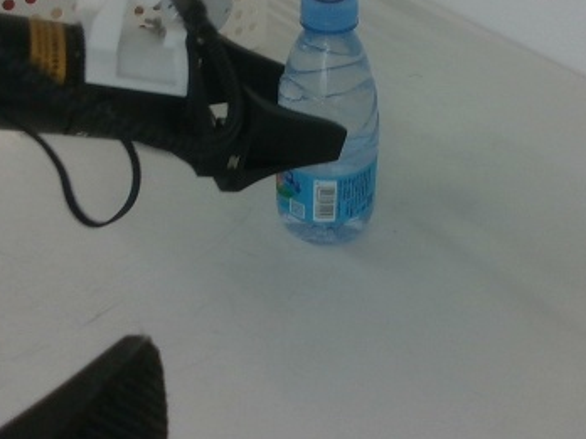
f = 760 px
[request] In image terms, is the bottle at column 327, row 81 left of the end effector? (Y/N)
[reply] Y.
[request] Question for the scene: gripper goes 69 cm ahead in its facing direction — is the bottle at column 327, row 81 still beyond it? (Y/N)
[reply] N.
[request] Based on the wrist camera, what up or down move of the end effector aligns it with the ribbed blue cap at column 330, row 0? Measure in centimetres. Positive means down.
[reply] -2.1
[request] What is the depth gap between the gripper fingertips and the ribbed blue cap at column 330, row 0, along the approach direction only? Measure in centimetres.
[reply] 31.5
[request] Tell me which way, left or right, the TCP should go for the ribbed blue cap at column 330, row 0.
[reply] left
